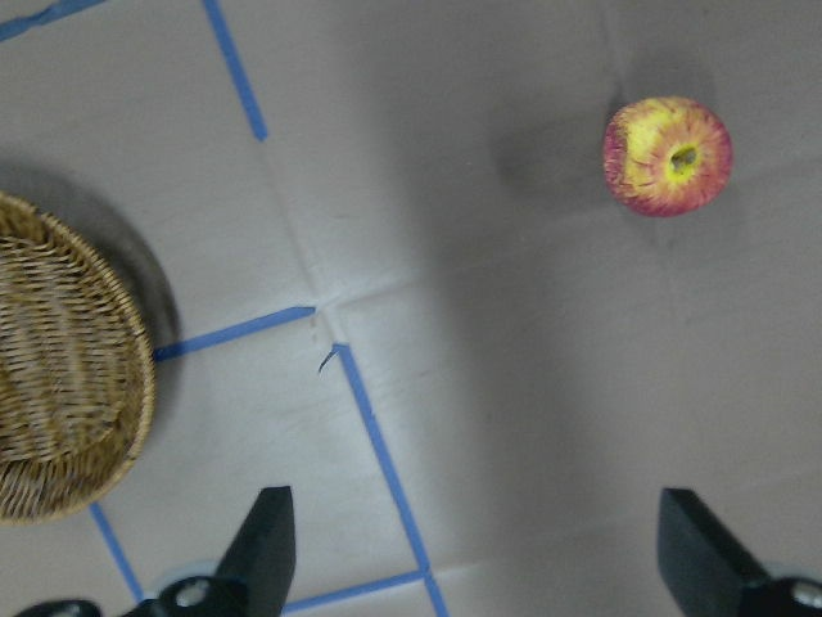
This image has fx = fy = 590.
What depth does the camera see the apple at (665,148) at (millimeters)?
363 millimeters
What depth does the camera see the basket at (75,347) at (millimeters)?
467 millimeters
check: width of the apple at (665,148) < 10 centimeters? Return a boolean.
True
